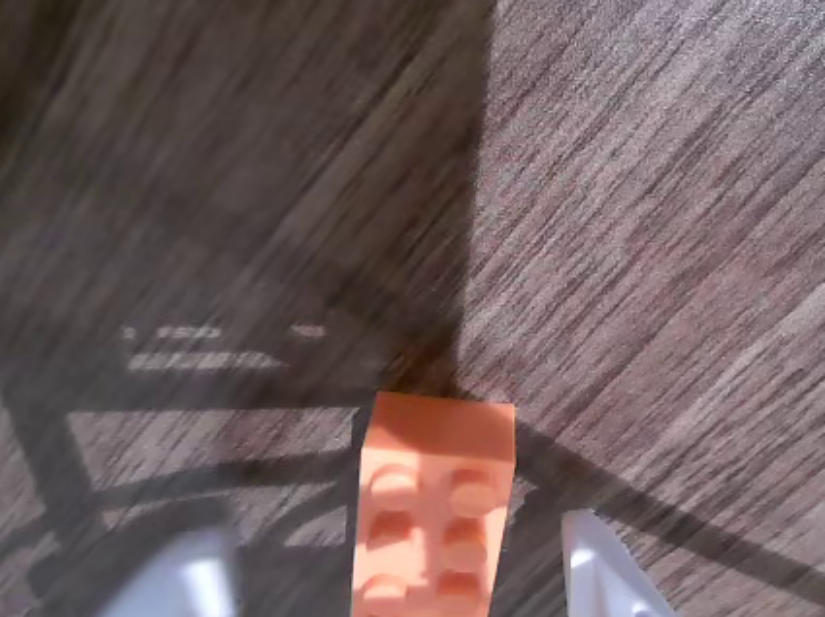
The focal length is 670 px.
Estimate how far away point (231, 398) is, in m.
0.091
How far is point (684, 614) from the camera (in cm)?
10.5
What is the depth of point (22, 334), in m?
0.087
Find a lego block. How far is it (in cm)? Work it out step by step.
Pixel: (429, 534)
Endpoints: (356, 525), (503, 537)
Span in the image = √((503 − 356)² + (537 − 525)²) = 147 px
True span ≈ 1.8 cm
Distance from the camera = focal length × true span ÷ span in the image = 670 × 1.8 ÷ 147 = 8.2 cm
